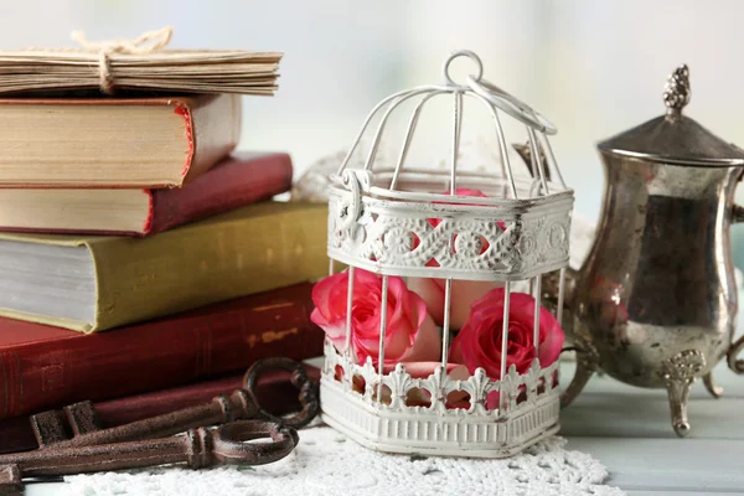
larger physical object the birdcage ornate base near column 437, row 417 or the teapot ornate foot near column 681, row 385 ... birdcage ornate base
approx. length of the antique iron key near column 182, row 417 (meters) ... 0.13
